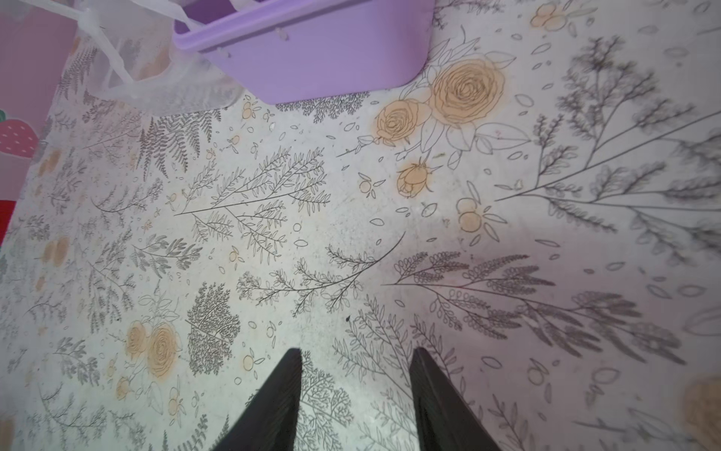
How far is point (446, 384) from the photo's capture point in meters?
0.074

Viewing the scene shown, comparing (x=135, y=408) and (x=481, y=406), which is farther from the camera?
(x=135, y=408)

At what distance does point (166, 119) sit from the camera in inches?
11.17

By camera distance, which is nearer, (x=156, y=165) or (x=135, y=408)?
(x=135, y=408)

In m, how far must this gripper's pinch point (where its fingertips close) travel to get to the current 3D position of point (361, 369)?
0.051

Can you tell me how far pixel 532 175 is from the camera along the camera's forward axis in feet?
0.402

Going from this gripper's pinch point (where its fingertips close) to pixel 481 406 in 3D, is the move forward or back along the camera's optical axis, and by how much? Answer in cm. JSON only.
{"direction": "forward", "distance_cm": 1.8}

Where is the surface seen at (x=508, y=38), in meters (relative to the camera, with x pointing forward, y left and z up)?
(0.141, -0.085, 0.095)

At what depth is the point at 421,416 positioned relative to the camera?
0.084m

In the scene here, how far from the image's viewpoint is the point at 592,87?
0.120 metres

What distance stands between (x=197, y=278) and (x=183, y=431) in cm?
10.2

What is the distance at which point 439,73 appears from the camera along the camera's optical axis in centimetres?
15.4

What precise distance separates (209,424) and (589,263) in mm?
240

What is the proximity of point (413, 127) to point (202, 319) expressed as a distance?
20.3 centimetres

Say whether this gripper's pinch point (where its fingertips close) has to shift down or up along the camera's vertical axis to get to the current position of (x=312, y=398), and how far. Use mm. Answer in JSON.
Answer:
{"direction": "down", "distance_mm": 46}

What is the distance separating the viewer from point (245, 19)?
0.125 m

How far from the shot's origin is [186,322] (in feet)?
0.667

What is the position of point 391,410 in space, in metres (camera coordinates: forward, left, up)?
(0.128, -0.017, -0.090)

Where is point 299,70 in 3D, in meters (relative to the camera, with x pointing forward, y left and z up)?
(0.159, 0.036, 0.088)

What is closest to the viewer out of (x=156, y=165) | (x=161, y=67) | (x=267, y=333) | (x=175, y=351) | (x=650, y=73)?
(x=650, y=73)

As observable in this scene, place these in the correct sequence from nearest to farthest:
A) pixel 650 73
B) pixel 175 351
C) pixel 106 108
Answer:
pixel 650 73 < pixel 175 351 < pixel 106 108

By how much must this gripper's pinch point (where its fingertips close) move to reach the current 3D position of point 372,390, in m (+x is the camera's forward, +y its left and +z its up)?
(0.039, -0.009, -0.034)

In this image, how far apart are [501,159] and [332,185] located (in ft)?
0.327

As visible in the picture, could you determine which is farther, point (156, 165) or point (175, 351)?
point (156, 165)

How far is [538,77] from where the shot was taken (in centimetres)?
13.0

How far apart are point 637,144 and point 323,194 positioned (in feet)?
0.518

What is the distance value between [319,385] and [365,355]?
0.111ft
